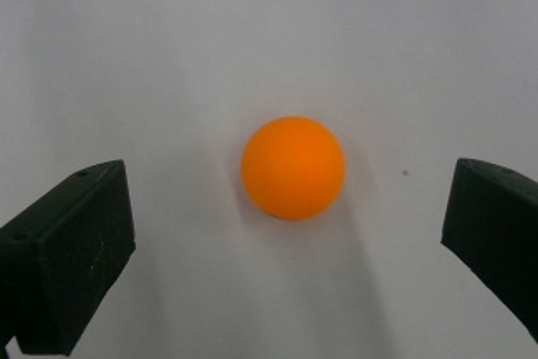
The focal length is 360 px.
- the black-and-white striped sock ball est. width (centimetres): No black-and-white striped sock ball in this image.
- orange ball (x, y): (293,166)
